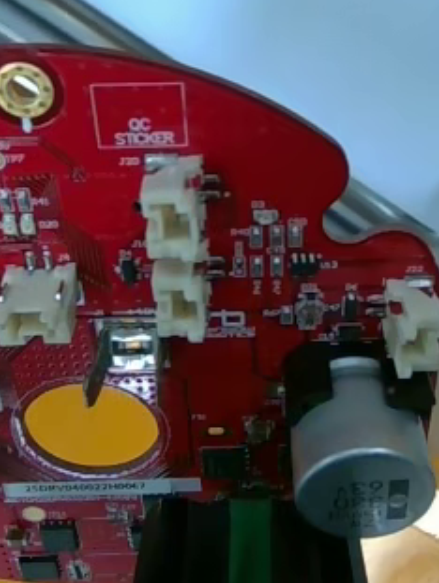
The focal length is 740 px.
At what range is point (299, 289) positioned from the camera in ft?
0.30

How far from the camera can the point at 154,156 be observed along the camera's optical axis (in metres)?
0.08

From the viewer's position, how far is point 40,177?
3.27 inches

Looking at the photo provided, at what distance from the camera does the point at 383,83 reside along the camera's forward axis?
0.24 metres

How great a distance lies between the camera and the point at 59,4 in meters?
0.22

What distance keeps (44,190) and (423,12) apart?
18.8cm

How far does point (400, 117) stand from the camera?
9.58 inches

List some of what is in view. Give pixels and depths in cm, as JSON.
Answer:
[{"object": "round red circuit board", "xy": [107, 233], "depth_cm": 8.7}]

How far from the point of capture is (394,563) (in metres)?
0.31

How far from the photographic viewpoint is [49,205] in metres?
0.09

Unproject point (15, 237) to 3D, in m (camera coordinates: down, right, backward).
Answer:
(-0.006, -0.024, -0.087)

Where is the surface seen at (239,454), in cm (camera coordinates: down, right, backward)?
(2.2, 0.3, -10.5)

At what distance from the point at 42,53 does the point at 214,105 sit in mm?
19
